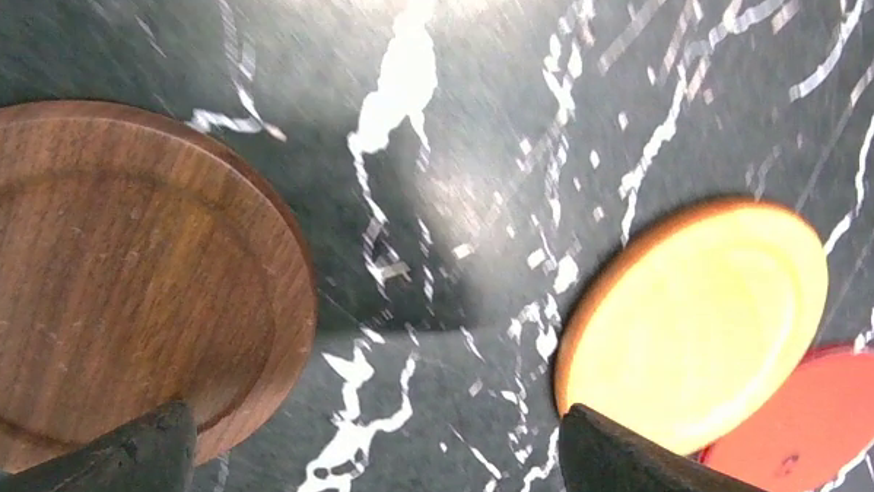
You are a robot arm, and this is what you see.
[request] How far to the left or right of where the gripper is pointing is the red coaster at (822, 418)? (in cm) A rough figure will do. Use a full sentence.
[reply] To line the gripper up with the red coaster at (822, 418), it needs to move 17 centimetres right.
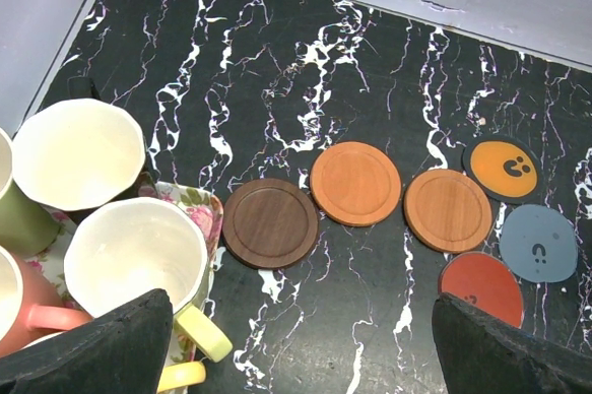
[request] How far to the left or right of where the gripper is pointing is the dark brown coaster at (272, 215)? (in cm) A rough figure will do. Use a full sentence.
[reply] To line the gripper up with the dark brown coaster at (272, 215), it needs to move 3 centimetres left.
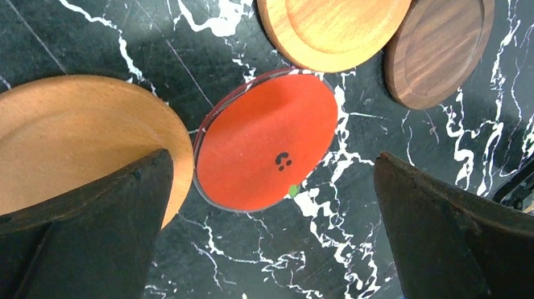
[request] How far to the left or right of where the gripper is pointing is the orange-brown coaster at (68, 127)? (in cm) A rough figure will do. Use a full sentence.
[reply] To line the gripper up with the orange-brown coaster at (68, 127), it needs to move 7 centimetres left.
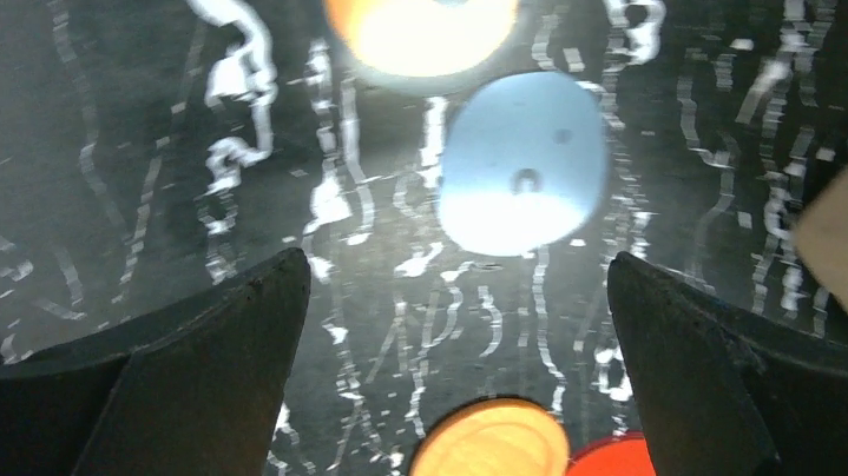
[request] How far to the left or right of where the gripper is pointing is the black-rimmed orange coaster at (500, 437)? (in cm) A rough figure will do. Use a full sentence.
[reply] To line the gripper up with the black-rimmed orange coaster at (500, 437), it needs to move 2 centimetres right.
